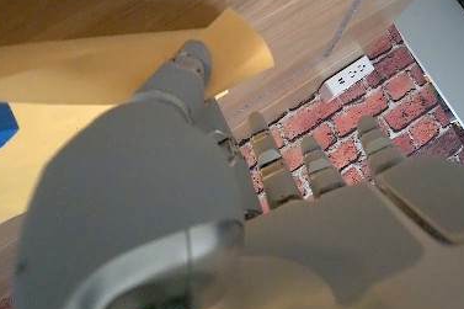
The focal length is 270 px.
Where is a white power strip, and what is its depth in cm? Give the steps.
Location: (357, 70)
Endpoints: (320, 95), (369, 63)
Apparent size = √((369 − 320)² + (95 − 63)²) = 59 px
Real size ≈ 15.1 cm
Depth = focal length × real size ÷ apparent size = 270 × 15.1 ÷ 59 = 69.1 cm
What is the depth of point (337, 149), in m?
0.79
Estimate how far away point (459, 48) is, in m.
1.57
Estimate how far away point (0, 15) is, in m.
0.13
